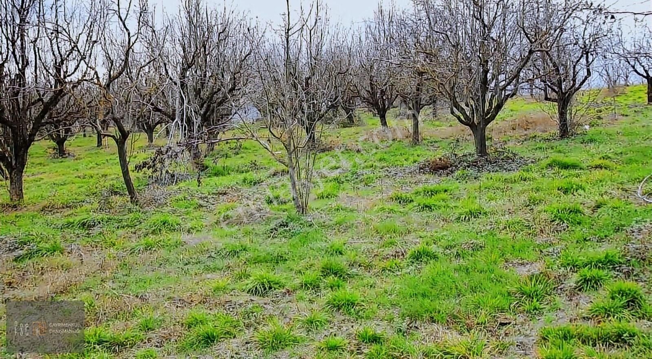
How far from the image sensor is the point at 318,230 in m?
6.09

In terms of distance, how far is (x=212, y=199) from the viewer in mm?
8805

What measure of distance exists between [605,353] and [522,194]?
4.36 metres

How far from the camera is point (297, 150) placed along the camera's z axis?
7.16 meters

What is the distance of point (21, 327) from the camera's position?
3.82 metres

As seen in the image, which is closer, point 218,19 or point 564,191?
point 564,191

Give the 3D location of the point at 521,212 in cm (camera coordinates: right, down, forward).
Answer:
(265, 45, 613)

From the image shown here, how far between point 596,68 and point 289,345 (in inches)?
556

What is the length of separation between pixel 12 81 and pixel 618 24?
600 inches

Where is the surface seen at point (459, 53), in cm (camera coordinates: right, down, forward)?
(310, -292, 1049)

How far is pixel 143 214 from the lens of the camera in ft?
25.3

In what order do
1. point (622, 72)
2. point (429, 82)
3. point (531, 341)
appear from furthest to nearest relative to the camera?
point (622, 72)
point (429, 82)
point (531, 341)

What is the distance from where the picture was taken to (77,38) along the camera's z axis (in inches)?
394

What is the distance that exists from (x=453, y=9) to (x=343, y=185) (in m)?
5.60

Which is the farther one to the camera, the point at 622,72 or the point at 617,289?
the point at 622,72

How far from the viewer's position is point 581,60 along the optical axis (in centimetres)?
1281

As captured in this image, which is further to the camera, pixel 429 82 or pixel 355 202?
pixel 429 82

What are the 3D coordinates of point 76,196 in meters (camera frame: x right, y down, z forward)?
(-5.55, 0.38, 10.09)

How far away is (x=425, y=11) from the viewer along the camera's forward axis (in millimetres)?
12172

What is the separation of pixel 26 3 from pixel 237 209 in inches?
255

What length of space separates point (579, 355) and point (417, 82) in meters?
10.7

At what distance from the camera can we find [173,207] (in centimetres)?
820

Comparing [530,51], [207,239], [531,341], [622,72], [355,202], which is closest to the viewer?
[531,341]
